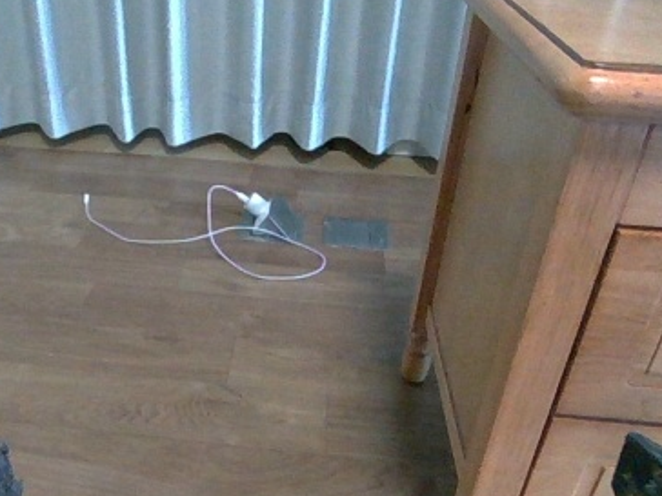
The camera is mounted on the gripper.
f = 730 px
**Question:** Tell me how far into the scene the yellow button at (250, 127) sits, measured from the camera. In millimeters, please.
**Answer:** Can't see any yellow button.

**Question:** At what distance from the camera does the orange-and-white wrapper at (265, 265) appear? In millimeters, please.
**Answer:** Not in view.

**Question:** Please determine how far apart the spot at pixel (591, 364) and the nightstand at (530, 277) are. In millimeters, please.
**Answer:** ~82 millimetres.

